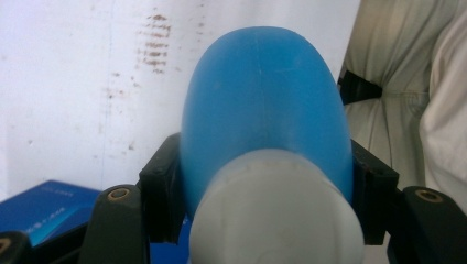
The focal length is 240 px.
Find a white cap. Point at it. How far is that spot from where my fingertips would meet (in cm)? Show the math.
Where the fingertips would meet: at (255, 146), depth ≈ 11.2 cm
White cap: at (277, 217), depth ≈ 5.2 cm
Ahead = object depth − fingertip depth = 5.2 − 11.2 = -6.0 cm
Right of the fingertips ≈ -0.1 cm
Down from the fingertips ≈ 1.2 cm
Straight-line distance = √(ahead² + right² + down²) = √((-6.0)² + (-0.1)² + 1.2²) = 6.1 cm
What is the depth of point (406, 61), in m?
0.382
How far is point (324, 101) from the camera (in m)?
0.078
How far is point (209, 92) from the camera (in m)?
0.079
